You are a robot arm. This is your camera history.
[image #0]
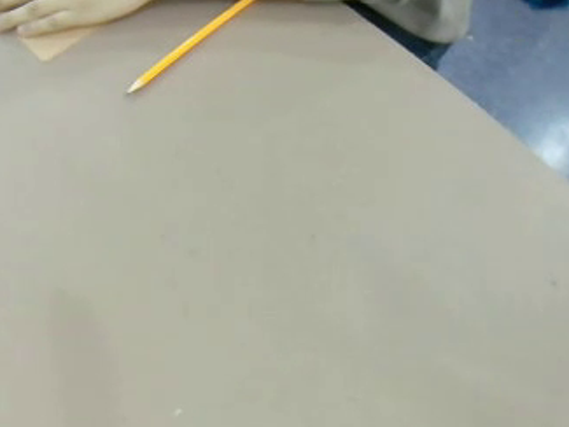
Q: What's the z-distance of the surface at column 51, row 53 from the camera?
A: 52.8 cm
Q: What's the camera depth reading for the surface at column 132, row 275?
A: 44.2 cm
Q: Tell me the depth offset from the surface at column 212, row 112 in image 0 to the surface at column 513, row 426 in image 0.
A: -9.5 cm
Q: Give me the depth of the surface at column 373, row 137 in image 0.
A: 51.9 cm
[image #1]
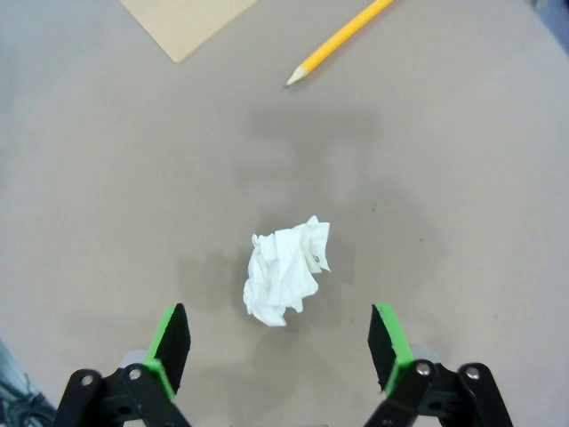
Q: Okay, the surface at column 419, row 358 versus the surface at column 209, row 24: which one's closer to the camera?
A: The surface at column 419, row 358
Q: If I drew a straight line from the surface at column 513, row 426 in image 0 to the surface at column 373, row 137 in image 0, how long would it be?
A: 25.4 cm
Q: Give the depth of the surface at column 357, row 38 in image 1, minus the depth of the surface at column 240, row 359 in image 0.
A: -24.2 cm
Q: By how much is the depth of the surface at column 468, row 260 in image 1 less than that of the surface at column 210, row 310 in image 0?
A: 24.6 cm
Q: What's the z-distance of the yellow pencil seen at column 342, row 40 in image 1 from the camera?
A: 17.8 cm
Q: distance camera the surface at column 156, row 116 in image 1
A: 19.7 cm
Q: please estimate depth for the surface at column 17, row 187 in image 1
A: 21.4 cm
